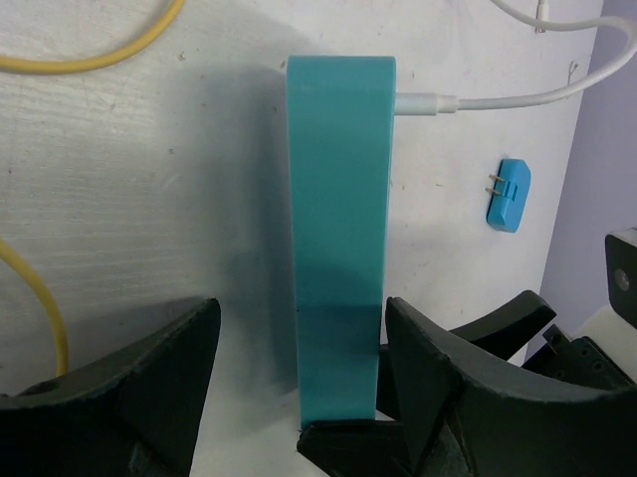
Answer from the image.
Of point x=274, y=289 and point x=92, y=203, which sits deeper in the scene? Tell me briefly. Point x=274, y=289.
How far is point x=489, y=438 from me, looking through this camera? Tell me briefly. It's 61 mm away.
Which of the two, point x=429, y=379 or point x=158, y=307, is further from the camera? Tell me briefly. The farther one is point x=158, y=307.
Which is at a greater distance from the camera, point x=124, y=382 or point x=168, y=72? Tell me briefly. It would be point x=168, y=72.
